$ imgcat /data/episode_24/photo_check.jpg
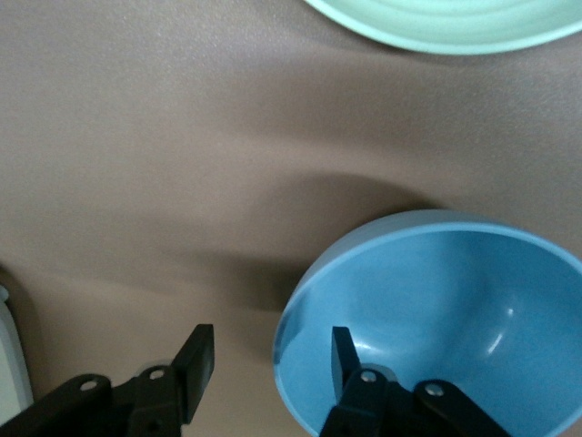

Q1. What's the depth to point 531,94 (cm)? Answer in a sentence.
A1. The camera is separated from point 531,94 by 15.0 centimeters.

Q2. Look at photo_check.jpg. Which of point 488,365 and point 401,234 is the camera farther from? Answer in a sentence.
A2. As for point 488,365 and point 401,234, the farther away is point 488,365.

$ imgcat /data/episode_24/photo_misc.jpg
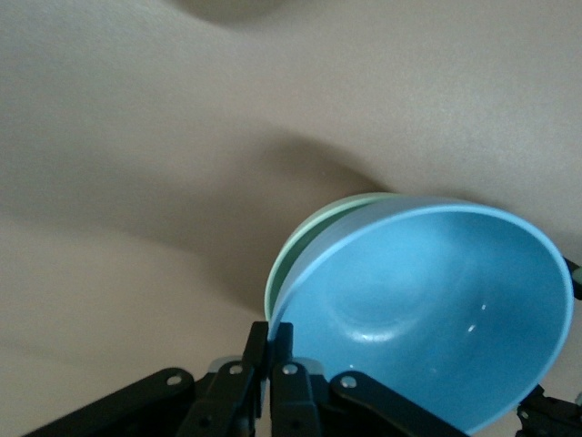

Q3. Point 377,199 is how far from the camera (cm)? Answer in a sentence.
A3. Point 377,199 lies at roughly 20.3 centimeters from the camera.

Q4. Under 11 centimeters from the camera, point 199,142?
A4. no

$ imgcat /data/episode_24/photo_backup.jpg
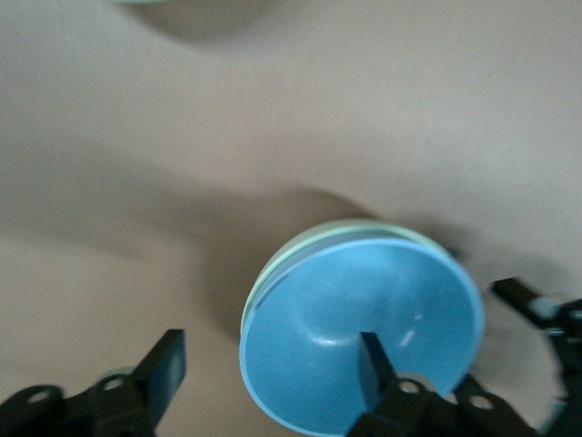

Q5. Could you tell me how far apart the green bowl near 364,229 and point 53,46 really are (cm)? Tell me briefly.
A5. Straight-line distance, the green bowl near 364,229 to point 53,46: 19.4 centimeters.

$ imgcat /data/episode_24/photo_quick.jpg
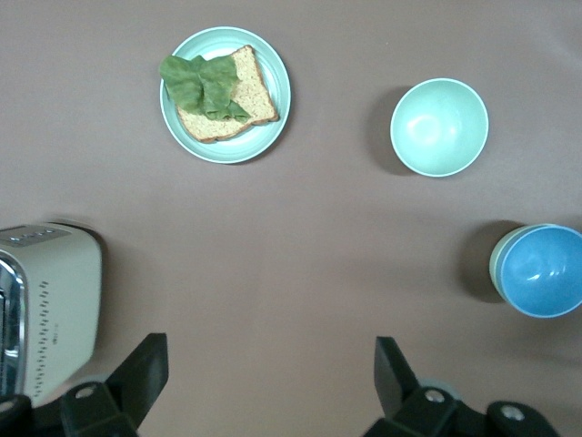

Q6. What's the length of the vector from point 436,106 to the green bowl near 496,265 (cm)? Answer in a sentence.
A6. Taking depth into account, point 436,106 and the green bowl near 496,265 are 25.1 centimeters apart.

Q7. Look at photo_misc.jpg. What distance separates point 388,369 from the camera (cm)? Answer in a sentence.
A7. The z-distance from the camera to point 388,369 is 19.5 centimeters.

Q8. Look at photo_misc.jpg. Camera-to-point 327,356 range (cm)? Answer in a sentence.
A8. The distance from the camera to point 327,356 is 19.1 centimeters.

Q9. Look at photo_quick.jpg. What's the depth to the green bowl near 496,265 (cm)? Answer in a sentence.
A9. From the lens, the green bowl near 496,265 is about 51.5 centimeters away.

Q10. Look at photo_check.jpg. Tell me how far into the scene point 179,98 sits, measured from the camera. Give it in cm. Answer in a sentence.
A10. Point 179,98 has a depth from the camera of 16.1 centimeters.

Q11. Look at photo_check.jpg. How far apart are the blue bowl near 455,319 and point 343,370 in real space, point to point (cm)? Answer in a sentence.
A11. In the real scene, the blue bowl near 455,319 and point 343,370 are separated by 9.5 centimeters, point to point.

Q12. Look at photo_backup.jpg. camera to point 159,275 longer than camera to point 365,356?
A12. yes

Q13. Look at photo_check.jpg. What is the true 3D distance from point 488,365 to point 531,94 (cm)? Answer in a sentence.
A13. The direct distance between point 488,365 and point 531,94 works out to 13.0 centimeters.

